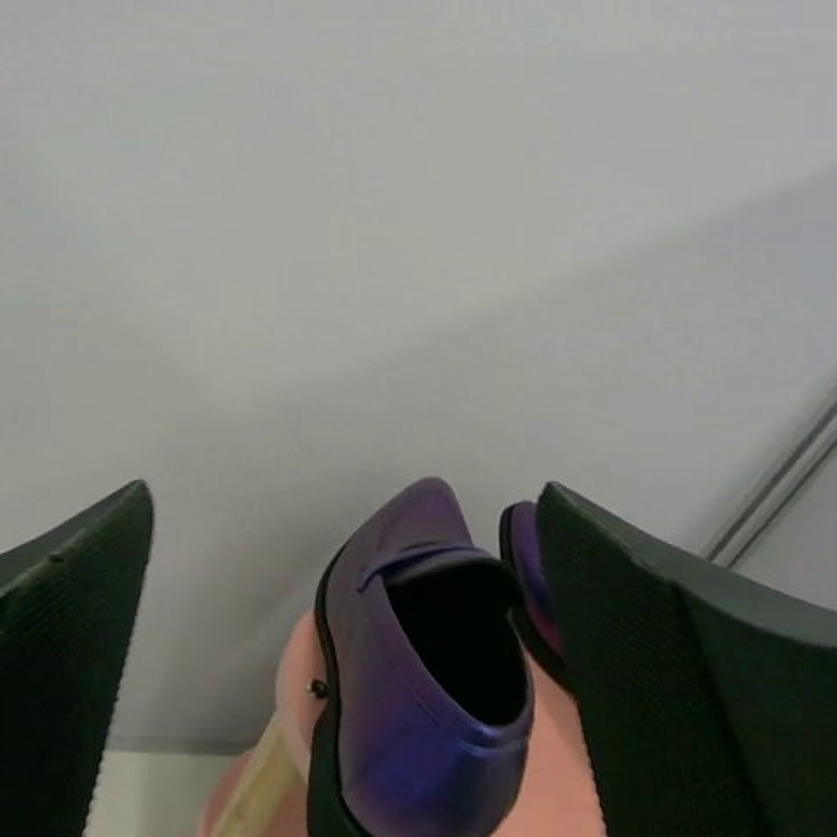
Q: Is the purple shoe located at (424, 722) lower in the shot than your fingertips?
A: yes
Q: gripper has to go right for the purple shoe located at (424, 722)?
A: yes
